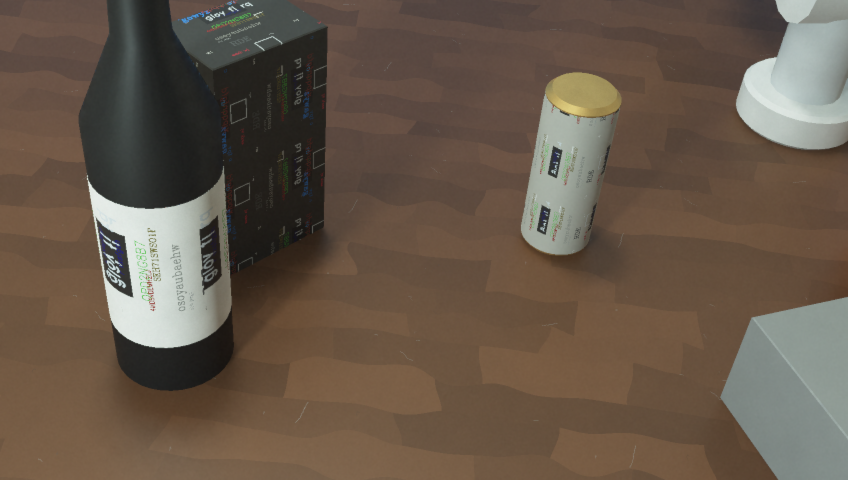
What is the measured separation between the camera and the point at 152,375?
0.67 metres

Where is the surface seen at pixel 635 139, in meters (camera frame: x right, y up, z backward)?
(0.185, 0.088, -0.930)

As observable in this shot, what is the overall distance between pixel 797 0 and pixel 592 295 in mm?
318

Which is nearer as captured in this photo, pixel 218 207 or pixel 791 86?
pixel 218 207

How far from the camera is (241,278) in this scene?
759mm

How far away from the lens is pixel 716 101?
0.99 metres

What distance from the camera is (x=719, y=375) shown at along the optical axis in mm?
724

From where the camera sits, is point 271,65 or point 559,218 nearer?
point 271,65

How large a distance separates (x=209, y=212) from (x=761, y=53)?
0.67 meters

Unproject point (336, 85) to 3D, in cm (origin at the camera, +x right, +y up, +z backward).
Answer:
(-7.9, 13.9, -95.8)

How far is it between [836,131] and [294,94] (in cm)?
49.6

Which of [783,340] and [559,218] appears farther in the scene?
[559,218]

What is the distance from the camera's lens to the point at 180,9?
1039 mm

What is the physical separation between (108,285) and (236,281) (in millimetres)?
132

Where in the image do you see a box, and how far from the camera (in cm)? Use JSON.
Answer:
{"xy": [265, 118], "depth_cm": 69.9}

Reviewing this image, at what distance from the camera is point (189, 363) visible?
66.5 cm

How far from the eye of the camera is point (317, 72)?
2.333ft

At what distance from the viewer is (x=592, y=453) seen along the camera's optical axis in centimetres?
66.5
